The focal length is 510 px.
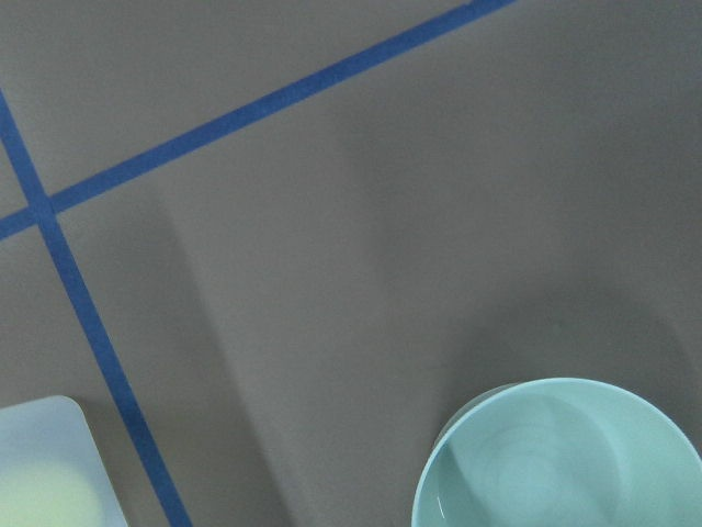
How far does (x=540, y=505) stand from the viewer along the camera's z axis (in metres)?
0.241

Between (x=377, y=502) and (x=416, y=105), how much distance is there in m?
0.192

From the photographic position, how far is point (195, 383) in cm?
24.9

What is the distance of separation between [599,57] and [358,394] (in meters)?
0.201

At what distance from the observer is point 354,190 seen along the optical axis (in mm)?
249

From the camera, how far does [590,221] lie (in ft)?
0.807

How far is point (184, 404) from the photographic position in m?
0.248

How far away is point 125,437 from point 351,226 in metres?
0.151

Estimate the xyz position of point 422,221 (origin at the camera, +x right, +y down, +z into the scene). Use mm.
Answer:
(35, -22, 248)

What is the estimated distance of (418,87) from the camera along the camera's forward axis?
0.817ft

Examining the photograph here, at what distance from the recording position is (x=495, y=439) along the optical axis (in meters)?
0.242

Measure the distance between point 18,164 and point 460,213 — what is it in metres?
0.220

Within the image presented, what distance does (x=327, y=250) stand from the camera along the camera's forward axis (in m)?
0.249

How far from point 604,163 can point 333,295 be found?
0.479 feet

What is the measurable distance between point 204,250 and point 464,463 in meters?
0.161

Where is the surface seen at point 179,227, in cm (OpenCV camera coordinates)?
(-8.4, -1.9, 25.0)

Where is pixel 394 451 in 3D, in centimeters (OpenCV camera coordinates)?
(2.1, 8.9, 24.6)

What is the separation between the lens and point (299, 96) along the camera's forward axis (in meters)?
0.250
